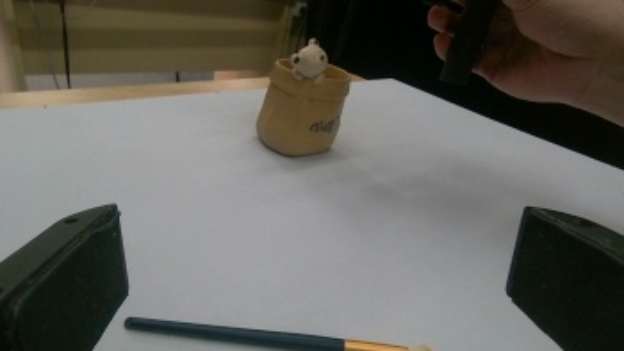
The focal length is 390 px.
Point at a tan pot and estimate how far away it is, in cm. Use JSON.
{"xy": [303, 111], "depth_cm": 35.4}
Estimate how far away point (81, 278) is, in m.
0.07
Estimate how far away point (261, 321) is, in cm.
20.8
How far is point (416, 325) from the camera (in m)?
0.23
